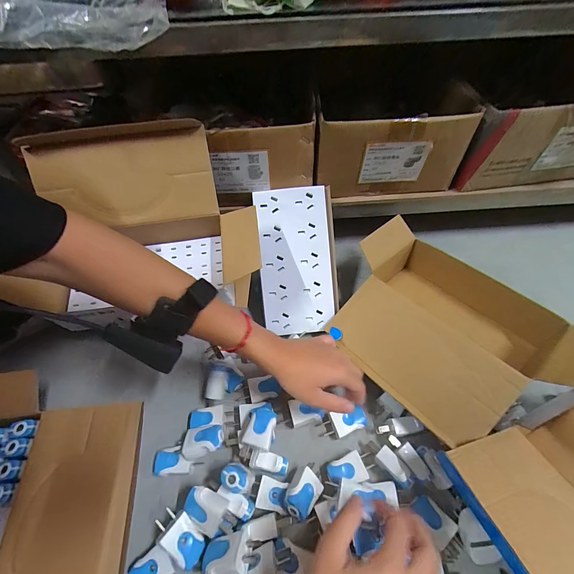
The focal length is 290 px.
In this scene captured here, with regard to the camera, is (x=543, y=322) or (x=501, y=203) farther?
(x=501, y=203)

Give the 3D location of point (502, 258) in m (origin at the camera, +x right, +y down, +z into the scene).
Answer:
(0.381, -0.051, 0.519)

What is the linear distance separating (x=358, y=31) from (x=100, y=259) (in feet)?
1.04

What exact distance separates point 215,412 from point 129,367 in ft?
0.49

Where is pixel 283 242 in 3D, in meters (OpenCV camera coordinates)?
(-0.005, -0.066, 0.435)

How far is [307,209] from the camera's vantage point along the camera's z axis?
0.43 m

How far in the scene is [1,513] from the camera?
324 millimetres

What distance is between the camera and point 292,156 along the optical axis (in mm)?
395

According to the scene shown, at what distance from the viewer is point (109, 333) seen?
26.3 centimetres

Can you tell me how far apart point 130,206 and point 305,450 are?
1.243ft

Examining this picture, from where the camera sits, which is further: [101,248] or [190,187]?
[190,187]

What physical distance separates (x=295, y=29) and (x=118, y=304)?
0.32 metres

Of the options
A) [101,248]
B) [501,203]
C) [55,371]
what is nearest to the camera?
[101,248]

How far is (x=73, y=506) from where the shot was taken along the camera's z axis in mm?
291

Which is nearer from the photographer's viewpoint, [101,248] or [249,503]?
[101,248]

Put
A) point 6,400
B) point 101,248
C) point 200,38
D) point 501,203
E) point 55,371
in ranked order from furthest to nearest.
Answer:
point 501,203 → point 55,371 → point 6,400 → point 200,38 → point 101,248

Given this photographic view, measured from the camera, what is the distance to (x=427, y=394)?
350 mm

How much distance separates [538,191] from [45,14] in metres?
0.65

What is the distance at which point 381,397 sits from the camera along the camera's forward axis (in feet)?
1.26

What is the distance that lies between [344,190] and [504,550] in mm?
437

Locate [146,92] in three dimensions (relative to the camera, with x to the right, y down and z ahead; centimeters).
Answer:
(-20.7, -28.6, 43.2)

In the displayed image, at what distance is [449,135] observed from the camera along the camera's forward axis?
1.257ft

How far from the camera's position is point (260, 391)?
396mm
